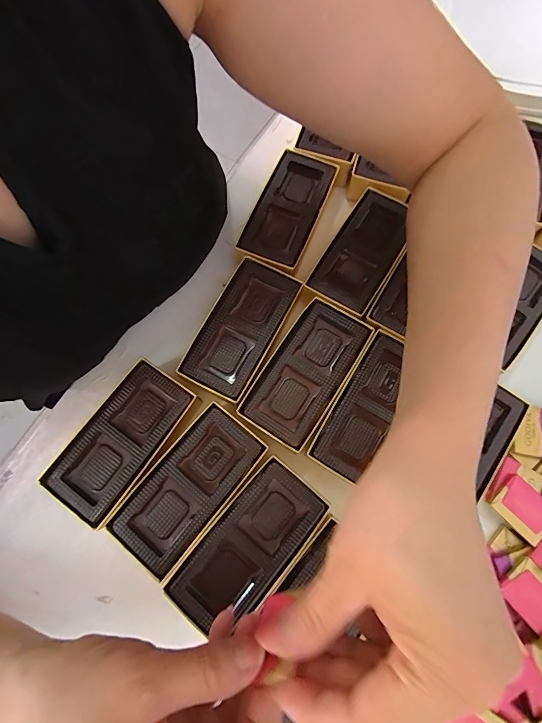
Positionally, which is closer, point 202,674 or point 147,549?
point 202,674

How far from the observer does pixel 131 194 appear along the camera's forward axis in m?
0.25

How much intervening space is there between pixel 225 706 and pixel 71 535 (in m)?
0.17

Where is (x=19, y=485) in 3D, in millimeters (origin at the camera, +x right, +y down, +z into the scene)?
(-203, 100, 279)

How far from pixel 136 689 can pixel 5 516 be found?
0.21m

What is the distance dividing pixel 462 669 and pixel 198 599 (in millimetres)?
173

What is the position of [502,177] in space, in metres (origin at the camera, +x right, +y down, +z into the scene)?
(0.122, -0.097, 0.182)

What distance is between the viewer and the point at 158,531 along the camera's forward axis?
0.802 feet

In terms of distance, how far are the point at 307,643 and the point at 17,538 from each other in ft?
0.81

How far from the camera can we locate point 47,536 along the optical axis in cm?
27.1

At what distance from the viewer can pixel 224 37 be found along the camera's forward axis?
0.17m

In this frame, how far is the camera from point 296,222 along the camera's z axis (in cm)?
30.7

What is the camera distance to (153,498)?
249 mm

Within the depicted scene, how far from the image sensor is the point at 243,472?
0.829 ft

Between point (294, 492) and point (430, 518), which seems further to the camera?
point (294, 492)

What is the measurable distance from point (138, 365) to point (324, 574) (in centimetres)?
19.6

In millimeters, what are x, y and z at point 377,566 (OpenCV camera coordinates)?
(41, 78, 132)

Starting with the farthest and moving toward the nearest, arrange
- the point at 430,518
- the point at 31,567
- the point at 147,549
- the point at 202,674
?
the point at 31,567 → the point at 147,549 → the point at 202,674 → the point at 430,518

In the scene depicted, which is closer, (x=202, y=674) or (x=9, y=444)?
(x=202, y=674)

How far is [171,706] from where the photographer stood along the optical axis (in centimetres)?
14.1

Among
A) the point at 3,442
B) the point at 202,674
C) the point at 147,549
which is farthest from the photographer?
the point at 3,442

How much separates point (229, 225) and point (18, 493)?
0.965 ft

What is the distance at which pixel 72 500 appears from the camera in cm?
24.6
